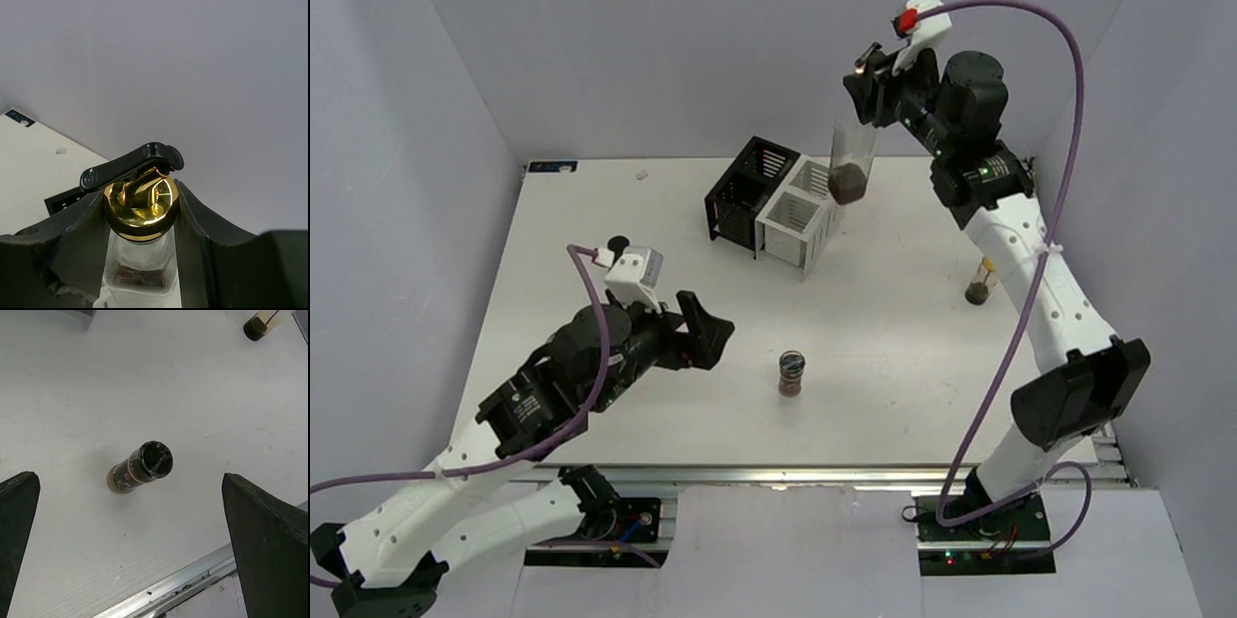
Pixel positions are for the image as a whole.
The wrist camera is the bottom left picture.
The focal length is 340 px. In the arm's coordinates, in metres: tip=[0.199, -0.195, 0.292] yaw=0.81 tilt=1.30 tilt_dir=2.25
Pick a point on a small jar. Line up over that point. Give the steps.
Small jar: at (141, 466)
Going straight down, the gripper lands at: (31, 539)
Gap right in the image ~ 0.086 m
Gap up in the image ~ 0.068 m
Image right, in the arm's axes = (cos(yaw), sin(yaw)) = (cos(0.81), sin(0.81)) = (0.689, 0.724)
Image up, in the arm's axes = (-sin(yaw), cos(yaw)) = (-0.724, 0.689)
Move = gap right * image right + gap up * image up = 0.086 * (0.689, 0.724) + 0.068 * (-0.724, 0.689) = (0.010, 0.109) m
New position = tip + move = (0.199, -0.195) + (0.010, 0.109) = (0.209, -0.086) m
Length of the move = sqrt(0.010**2 + 0.109**2) = 0.109 m
Lined up to begin with (within 0.02 m)? 0.109 >= 0.02, so no
